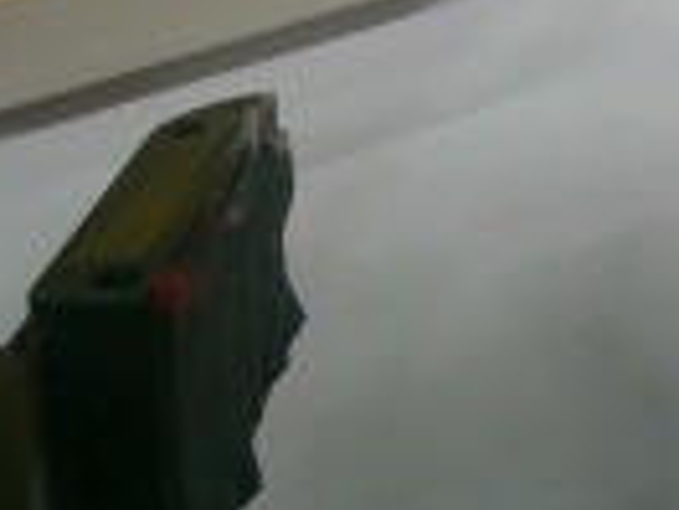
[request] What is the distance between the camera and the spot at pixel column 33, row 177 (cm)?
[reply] 13.7 centimetres.
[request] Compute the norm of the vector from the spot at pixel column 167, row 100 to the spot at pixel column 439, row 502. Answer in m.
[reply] 0.060 metres.
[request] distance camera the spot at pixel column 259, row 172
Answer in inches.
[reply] 3.6 inches.
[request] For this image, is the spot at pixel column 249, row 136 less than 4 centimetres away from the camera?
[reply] No.
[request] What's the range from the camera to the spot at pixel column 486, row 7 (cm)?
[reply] 14.7 centimetres.
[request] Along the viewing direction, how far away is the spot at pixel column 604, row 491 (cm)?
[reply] 11.7 centimetres.
